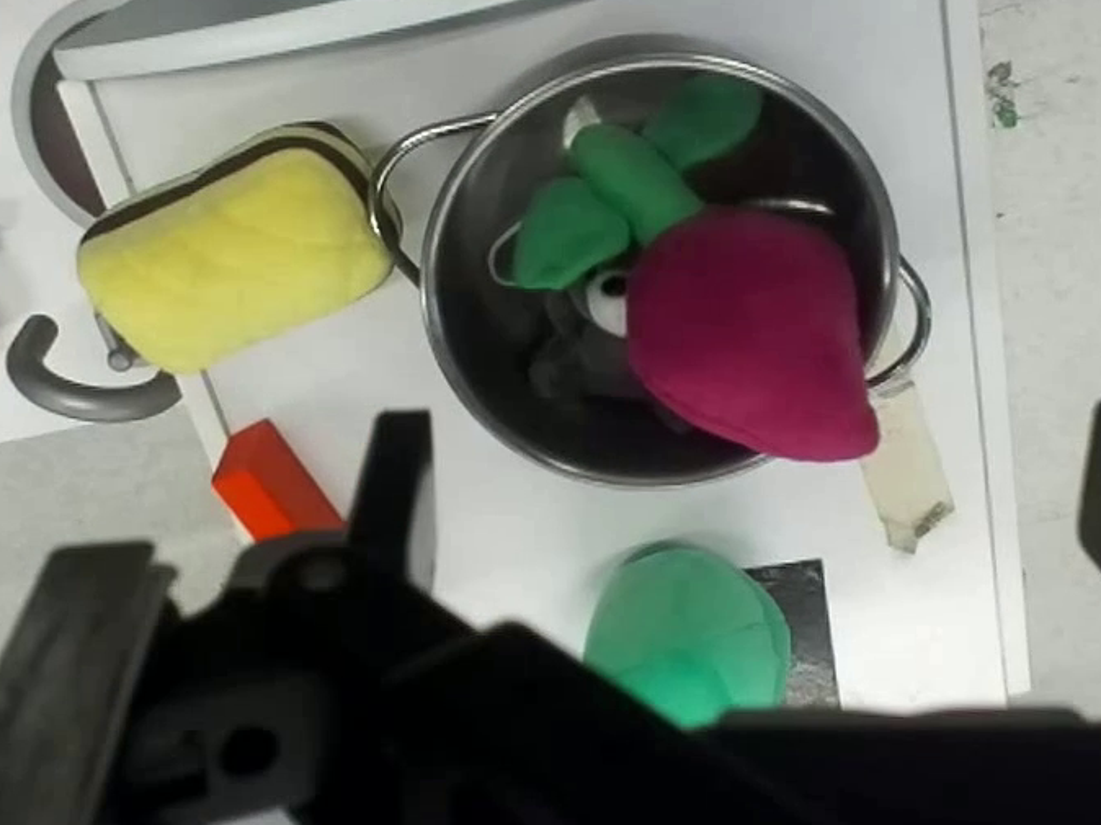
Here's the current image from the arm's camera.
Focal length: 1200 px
Would you advise leaving a bigger empty area for the pink plushy seen at x=742, y=286 than for the green plushy seen at x=575, y=232 on a desk?
yes
A list of the two items meant to run from right to left was accidentally written left to right. Which item heads that mistaken list, the green plushy seen at x=575, y=232 or the pink plushy seen at x=742, y=286?
the green plushy
Would a sleeve tailored to the pink plushy seen at x=742, y=286 be too loose on the green plushy seen at x=575, y=232?
yes
If a zoomed-in crop is centered on the pink plushy seen at x=742, y=286 and I want it on the green plushy seen at x=575, y=232 instead, which way do I slide the crop, left or right?
left
